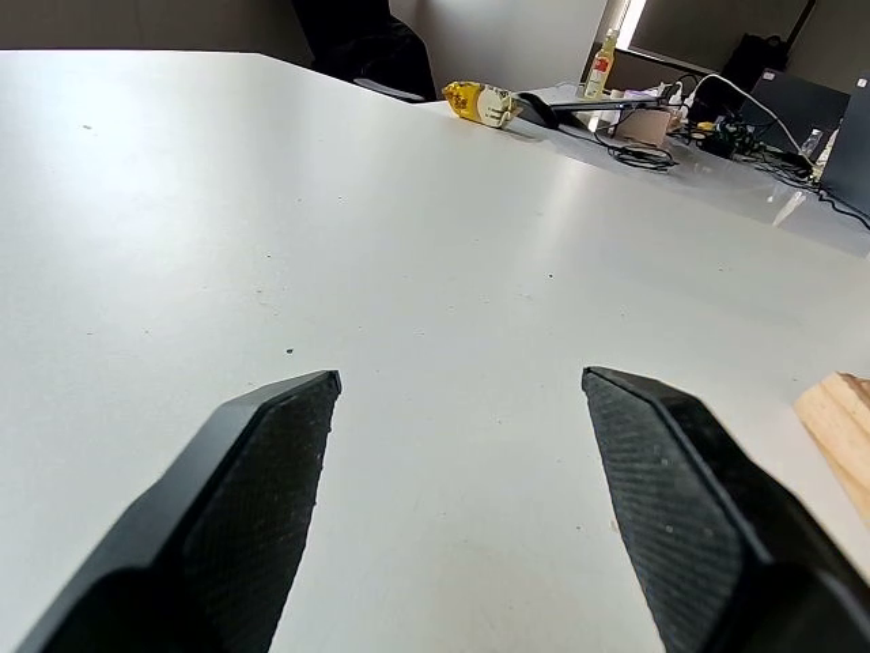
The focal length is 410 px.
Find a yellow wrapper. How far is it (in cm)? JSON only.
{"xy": [487, 105], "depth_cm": 54.6}
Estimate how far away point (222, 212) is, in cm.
21.4
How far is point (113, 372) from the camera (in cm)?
12.7
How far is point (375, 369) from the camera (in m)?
0.153
